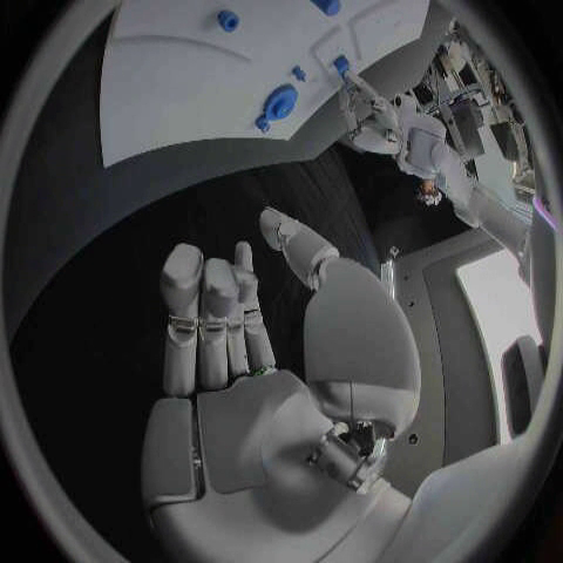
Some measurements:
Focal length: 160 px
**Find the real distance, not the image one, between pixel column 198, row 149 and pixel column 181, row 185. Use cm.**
around 7.7 centimetres

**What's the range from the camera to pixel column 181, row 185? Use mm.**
around 242 millimetres

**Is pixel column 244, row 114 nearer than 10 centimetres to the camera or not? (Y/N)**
N

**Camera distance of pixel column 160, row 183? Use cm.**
around 19.0 centimetres

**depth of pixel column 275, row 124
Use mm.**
around 260 millimetres

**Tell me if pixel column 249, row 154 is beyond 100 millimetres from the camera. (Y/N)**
Y

